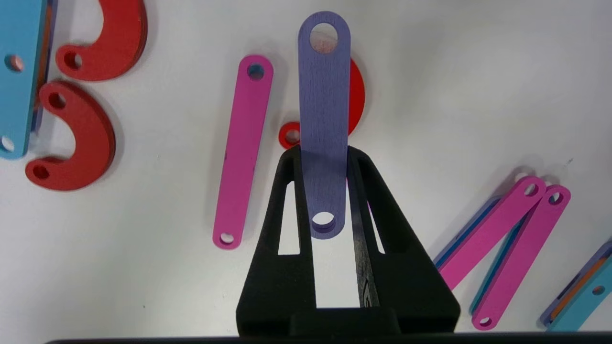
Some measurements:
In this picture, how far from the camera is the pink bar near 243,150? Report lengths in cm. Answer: ~19.0 centimetres
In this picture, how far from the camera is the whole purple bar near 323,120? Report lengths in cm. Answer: ~12.1 centimetres
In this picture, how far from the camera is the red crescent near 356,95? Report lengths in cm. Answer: ~18.7 centimetres
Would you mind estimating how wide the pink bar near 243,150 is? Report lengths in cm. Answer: ~2.0 centimetres
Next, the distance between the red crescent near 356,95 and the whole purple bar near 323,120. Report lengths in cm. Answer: ~7.5 centimetres
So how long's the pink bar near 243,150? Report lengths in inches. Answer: ~5.1 inches
